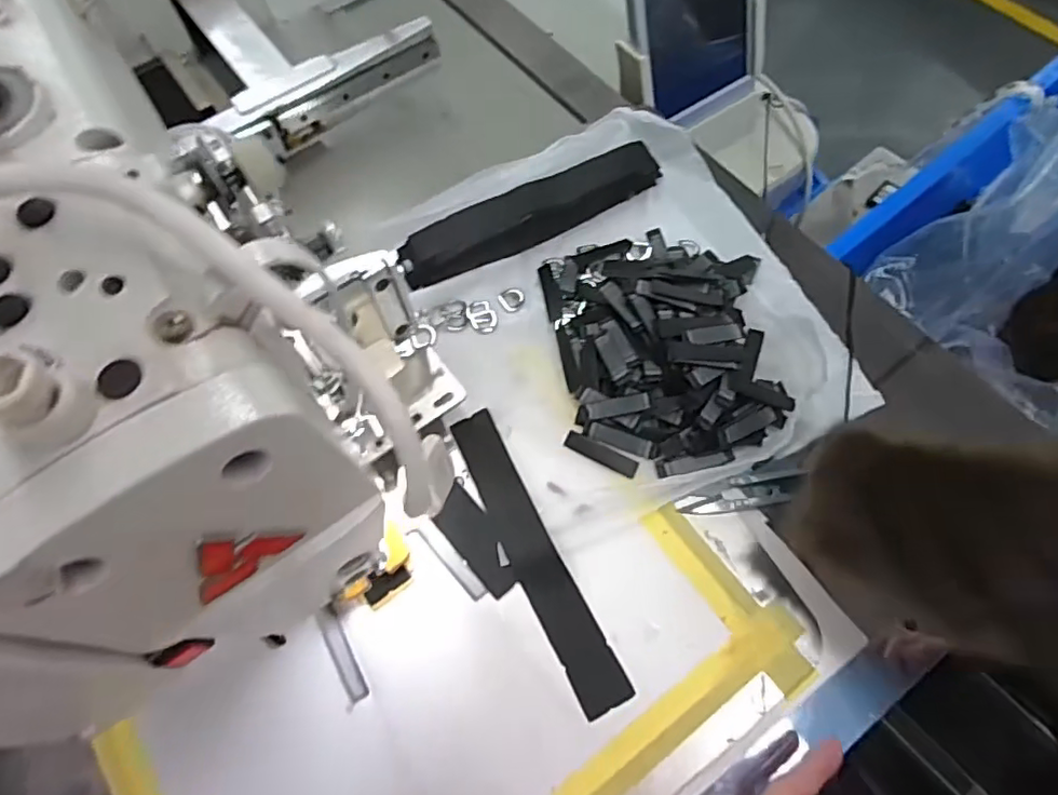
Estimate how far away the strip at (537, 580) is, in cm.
39.8
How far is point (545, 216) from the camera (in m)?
0.486
